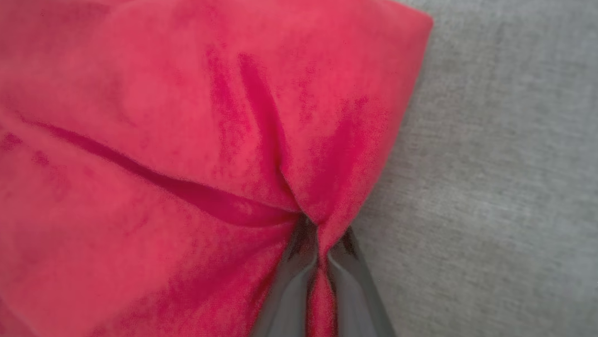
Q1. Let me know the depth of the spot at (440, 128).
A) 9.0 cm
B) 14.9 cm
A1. A

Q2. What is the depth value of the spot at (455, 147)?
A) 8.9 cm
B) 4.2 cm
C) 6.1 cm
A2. A

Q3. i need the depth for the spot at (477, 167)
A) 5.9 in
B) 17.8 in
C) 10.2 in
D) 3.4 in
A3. D

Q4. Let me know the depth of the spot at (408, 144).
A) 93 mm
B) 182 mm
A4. A

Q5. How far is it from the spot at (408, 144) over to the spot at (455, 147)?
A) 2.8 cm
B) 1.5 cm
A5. B

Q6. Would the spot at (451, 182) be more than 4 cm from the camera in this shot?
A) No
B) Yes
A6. B

